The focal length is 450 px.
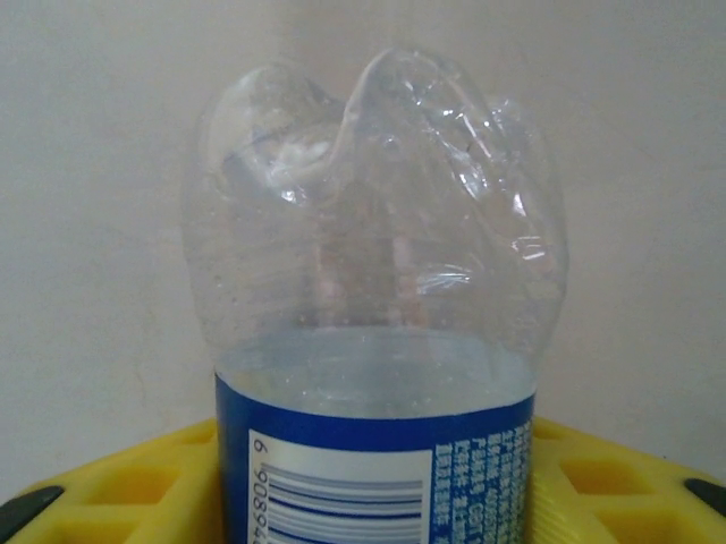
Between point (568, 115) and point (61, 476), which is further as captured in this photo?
point (568, 115)

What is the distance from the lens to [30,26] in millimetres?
102

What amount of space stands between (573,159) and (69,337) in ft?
0.419

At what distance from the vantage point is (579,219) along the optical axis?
0.109 meters

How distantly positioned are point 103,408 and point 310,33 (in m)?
0.101

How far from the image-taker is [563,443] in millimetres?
75

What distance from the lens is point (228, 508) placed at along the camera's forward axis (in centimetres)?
6.3

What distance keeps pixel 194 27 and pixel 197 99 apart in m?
0.017

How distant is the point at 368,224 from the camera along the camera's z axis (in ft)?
0.322

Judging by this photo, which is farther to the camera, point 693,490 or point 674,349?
point 674,349

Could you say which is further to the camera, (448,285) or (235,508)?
(448,285)

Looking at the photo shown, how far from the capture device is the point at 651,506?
5.7cm

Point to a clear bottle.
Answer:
(374, 285)

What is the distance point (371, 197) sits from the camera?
98 mm

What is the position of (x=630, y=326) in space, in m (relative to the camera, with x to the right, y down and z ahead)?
(0.066, 0.014, 0.110)

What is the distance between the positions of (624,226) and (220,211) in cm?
9.8

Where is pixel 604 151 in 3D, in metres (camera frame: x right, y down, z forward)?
(0.059, -0.030, 0.109)

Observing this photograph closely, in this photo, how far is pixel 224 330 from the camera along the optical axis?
0.342 ft
